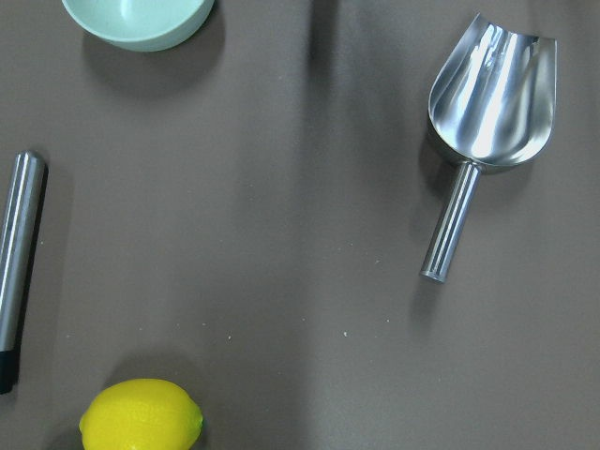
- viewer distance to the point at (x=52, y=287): 14.9 in
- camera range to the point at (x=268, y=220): 14.7 in
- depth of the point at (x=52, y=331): 14.8 in
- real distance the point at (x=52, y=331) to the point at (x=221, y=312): 5.9 in
